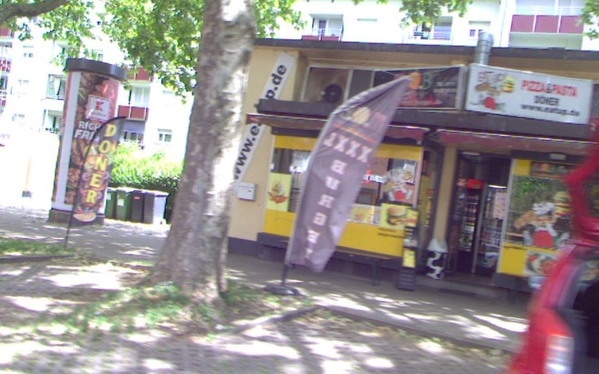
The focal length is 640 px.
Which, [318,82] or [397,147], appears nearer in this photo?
[397,147]

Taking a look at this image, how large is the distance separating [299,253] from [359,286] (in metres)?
2.45

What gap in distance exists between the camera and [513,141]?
9677 mm

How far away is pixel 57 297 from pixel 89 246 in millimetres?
4936

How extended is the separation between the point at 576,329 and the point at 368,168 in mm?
5722

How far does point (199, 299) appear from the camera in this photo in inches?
273

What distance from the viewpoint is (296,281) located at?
400 inches

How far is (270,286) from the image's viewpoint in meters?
8.29

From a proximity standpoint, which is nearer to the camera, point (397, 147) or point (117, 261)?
point (117, 261)

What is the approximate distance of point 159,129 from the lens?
157 feet

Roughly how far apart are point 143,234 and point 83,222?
5640 millimetres

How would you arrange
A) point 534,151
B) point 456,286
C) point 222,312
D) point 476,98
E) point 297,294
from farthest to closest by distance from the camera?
point 456,286
point 476,98
point 534,151
point 297,294
point 222,312

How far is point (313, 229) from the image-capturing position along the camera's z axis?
8450 millimetres

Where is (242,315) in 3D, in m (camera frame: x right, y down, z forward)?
(-0.65, 1.40, 7.13)

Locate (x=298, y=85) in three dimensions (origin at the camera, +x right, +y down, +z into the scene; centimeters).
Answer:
(-2, -199, 1318)

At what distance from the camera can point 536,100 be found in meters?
10.4

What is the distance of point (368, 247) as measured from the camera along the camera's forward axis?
11342mm

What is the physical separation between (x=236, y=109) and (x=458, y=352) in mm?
3488

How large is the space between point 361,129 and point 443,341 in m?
2.91

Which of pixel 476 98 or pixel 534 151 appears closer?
pixel 534 151

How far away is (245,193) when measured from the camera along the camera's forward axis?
13.2 meters

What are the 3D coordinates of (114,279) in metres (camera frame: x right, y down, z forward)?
(-2.60, 1.24, 8.85)

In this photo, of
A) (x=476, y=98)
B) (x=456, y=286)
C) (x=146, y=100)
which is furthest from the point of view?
(x=146, y=100)
